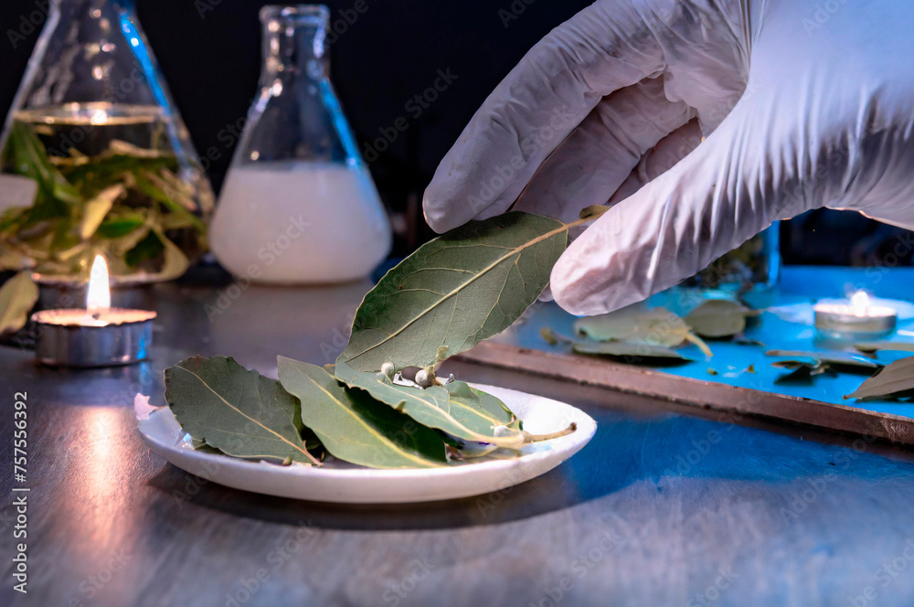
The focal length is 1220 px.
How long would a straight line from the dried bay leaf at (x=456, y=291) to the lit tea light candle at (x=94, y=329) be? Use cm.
15.7
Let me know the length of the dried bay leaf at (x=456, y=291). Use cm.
7.9
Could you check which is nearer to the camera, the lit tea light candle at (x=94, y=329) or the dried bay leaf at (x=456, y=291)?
dried bay leaf
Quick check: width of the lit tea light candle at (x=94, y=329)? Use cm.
3.9
